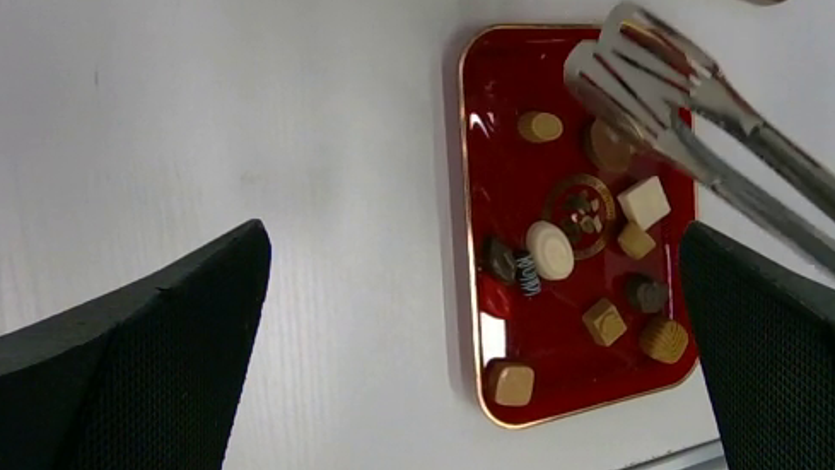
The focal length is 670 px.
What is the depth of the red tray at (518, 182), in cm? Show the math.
Actual size ≈ 24.0 cm
Edge pixels: (570, 26), (591, 408)
Size in the image = √((591 − 570)² + (408 − 26)²) = 383 px
Distance = focal length × actual size ÷ size in the image = 670 × 24.0 ÷ 383 = 42.0 cm
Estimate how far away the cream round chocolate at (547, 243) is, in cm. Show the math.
Actual size ≈ 3.7 cm
Edge pixels: (538, 223), (563, 277)
Size in the image = √((563 − 538)² + (277 − 223)²) = 60 px
Distance = focal length × actual size ÷ size in the image = 670 × 3.7 ÷ 60 = 41.3 cm
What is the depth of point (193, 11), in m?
0.34
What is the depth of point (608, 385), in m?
0.44
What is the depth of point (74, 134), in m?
0.32
